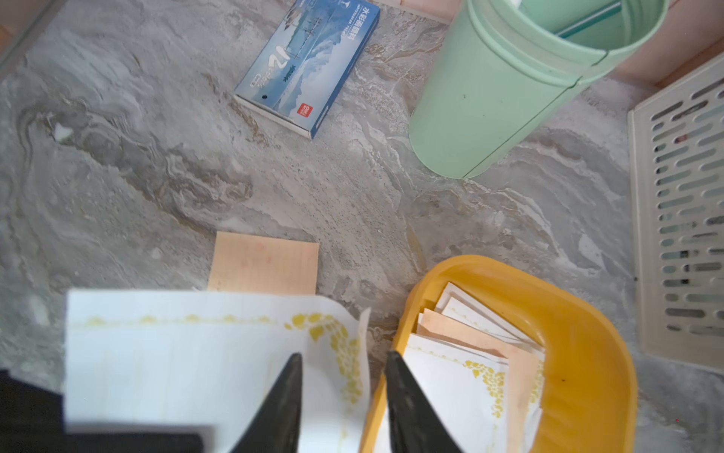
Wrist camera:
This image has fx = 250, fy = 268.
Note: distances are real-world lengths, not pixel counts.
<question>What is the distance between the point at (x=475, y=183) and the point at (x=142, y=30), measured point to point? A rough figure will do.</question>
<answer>45 cm.</answer>
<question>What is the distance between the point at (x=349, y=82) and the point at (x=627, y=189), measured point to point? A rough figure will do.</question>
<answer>34 cm.</answer>
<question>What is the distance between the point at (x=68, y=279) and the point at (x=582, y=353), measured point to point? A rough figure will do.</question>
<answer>48 cm.</answer>
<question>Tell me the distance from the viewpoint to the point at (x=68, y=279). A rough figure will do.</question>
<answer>25 cm.</answer>
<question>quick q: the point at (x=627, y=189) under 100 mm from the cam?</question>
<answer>No.</answer>
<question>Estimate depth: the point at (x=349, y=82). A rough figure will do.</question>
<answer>31 cm.</answer>
